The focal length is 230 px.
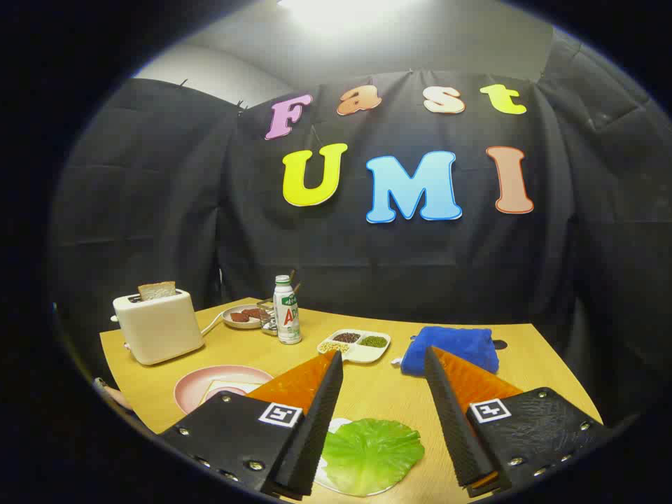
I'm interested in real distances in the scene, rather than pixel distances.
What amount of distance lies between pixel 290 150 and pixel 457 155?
70.2cm

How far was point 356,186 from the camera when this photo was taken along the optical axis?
2.592ft

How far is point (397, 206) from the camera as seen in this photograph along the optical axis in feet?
2.382

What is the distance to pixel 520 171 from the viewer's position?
1.723 feet

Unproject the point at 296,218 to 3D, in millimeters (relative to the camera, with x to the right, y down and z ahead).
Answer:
(-163, -155, 893)

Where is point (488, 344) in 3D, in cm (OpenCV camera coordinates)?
(28.6, 20.9, 32.7)

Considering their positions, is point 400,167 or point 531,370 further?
point 400,167

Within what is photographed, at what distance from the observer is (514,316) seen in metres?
0.562

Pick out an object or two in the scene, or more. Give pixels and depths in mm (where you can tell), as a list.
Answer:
- bread slice [157,290]
- pink plate [192,393]
- wooden table [545,364]: 249 mm
- white bottle [288,311]: 531 mm
- leafy greens [370,453]
- cream toaster [158,325]

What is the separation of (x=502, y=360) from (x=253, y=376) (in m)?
0.508

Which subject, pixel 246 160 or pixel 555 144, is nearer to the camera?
pixel 555 144

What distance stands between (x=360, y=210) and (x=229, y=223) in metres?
0.662

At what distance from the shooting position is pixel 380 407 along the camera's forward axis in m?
0.273

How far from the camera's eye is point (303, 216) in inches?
34.64

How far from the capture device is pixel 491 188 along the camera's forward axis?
582mm

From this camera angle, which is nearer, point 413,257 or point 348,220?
point 413,257

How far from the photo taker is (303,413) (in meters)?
0.068

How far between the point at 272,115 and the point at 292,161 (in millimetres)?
408
